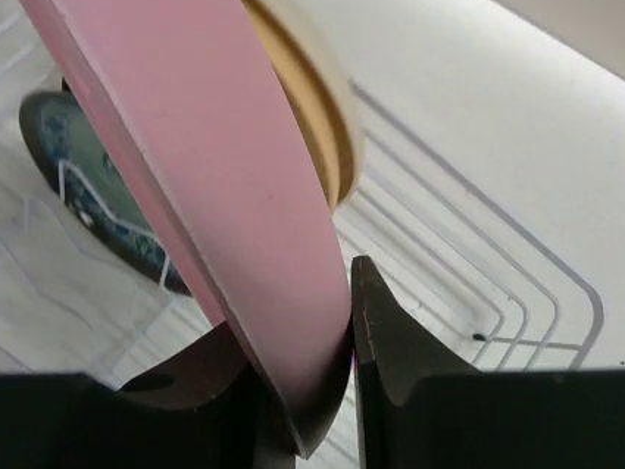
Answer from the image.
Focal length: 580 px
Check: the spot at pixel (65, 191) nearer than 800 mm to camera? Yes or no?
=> yes
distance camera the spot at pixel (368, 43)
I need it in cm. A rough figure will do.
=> 48 cm
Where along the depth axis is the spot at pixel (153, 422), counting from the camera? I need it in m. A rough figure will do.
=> 0.05 m
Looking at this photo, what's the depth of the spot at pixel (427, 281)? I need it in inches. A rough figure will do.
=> 18 in
